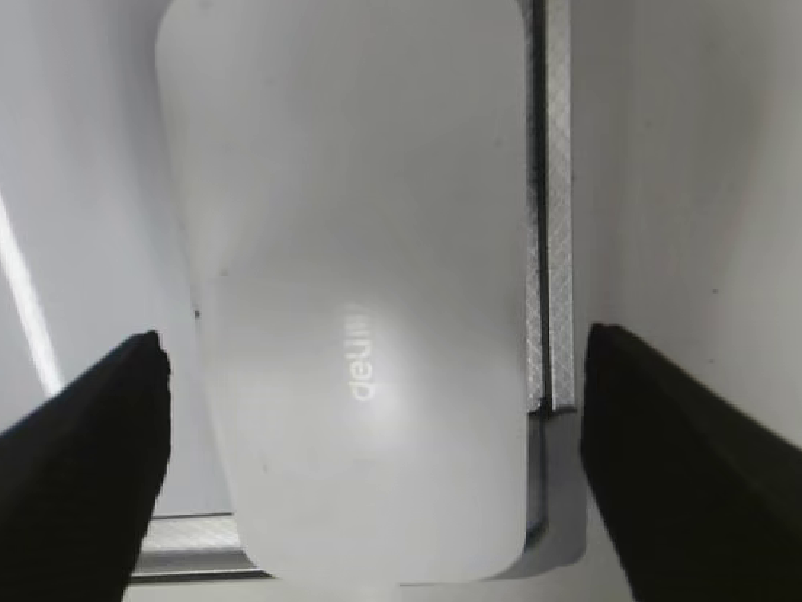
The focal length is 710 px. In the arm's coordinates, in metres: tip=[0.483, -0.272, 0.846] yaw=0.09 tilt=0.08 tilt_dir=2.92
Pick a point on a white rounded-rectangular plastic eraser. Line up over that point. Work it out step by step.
White rounded-rectangular plastic eraser: pixel (349, 269)
Going straight down, the gripper lands at: (378, 314)
Offset right in the picture ≈ -0.006 m
Offset up in the picture ≈ 0.010 m
Picture right, in the arm's axes = (cos(yaw), sin(yaw)) = (cos(0.09), sin(0.09)) = (0.996, 0.090)
Picture up, in the arm's axes = (-sin(yaw), cos(yaw)) = (-0.090, 0.996)
Move = offset right × picture right + offset up × picture up = -0.006 × (0.996, 0.090) + 0.010 × (-0.090, 0.996) = (-0.007, 0.009) m
Goal = tip + move = (0.483, -0.272) + (-0.007, 0.009) = (0.476, -0.263) m
Distance to move = √((-0.007)² + 0.009²) = 0.011 m
Lined up before the move (within 0.02 m)? 0.011 < 0.02, so yes
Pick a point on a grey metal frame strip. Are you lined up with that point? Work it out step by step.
Grey metal frame strip: pixel (539, 197)
Going straight down, the gripper lands at: (378, 314)
Offset right in the picture ≈ 0.034 m
Offset up in the picture ≈ 0.014 m
Picture right, in the arm's axes = (cos(yaw), sin(yaw)) = (cos(0.09), sin(0.09)) = (0.996, 0.090)
Picture up, in the arm's axes = (-sin(yaw), cos(yaw)) = (-0.090, 0.996)
Move = offset right × picture right + offset up × picture up = 0.034 × (0.996, 0.090) + 0.014 × (-0.090, 0.996) = (0.033, 0.017) m
Goal = tip + move = (0.483, -0.272) + (0.033, 0.017) = (0.516, -0.255) m
Distance to move = √(0.033² + 0.017²) = 0.037 m
Lined up (within 0.02 m)? 0.037 ≥ 0.02, so no
